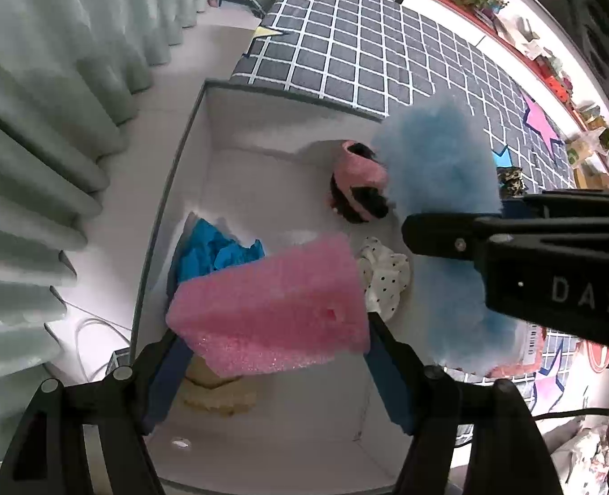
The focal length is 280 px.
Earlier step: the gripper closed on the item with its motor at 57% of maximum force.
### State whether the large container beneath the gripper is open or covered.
The container is open at the top.

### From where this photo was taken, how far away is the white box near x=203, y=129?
about 19.4 cm

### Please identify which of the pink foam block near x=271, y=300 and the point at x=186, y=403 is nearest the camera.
the pink foam block near x=271, y=300

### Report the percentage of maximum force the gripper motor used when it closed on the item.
57% of maximum force

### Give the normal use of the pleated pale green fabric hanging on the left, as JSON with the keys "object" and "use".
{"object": "curtain", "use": "covering a window or screening off a space"}

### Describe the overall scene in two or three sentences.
A gripper holds a pink sponge-like block above an open, pale box with several crumpled pieces of fabric inside. A fluffy light blue object is beside another dark gripper on the right. Pale green curtains hang on the left, and a dark grid-patterned surface with colourful stars lies behind the box.

